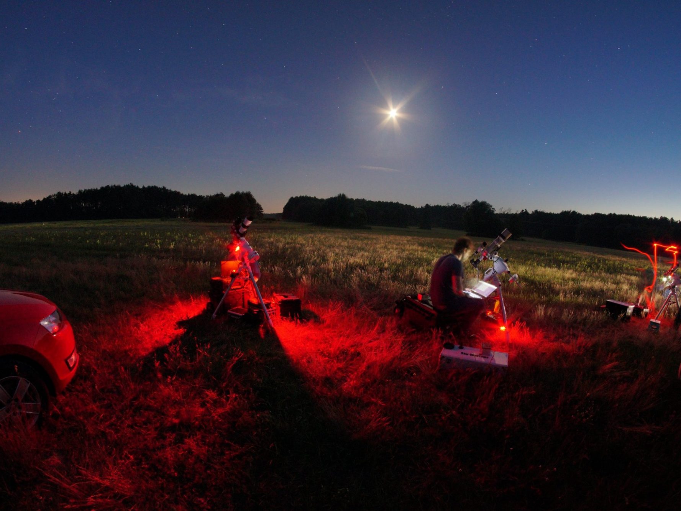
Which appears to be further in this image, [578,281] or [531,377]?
[578,281]

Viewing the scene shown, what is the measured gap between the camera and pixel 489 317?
672 cm

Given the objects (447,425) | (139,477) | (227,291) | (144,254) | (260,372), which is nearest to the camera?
(139,477)

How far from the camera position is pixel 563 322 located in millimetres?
7953

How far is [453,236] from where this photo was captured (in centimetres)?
6934

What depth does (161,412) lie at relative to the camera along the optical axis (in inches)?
147

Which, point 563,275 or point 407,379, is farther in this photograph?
point 563,275

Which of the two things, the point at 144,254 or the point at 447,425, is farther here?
the point at 144,254

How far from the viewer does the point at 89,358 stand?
181 inches

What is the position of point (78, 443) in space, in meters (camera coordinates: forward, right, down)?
(3.15, -2.55, 1.83)

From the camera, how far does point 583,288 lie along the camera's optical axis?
14236 mm

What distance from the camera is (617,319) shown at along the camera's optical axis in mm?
8394

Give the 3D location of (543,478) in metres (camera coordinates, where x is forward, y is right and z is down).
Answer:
(3.09, 1.87, 2.06)

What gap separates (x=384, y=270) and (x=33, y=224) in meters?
68.4

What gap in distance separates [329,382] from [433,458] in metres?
1.71

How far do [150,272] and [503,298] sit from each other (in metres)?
11.5

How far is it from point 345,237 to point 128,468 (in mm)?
39860

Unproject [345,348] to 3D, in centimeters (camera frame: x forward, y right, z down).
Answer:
(557, 8, 157)

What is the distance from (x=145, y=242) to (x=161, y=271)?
15.1m

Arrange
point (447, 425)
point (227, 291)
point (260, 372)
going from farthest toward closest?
point (227, 291) → point (260, 372) → point (447, 425)

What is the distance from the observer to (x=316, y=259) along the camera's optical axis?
17335mm

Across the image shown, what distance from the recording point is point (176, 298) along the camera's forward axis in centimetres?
770

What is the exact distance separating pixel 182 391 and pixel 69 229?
4741 cm
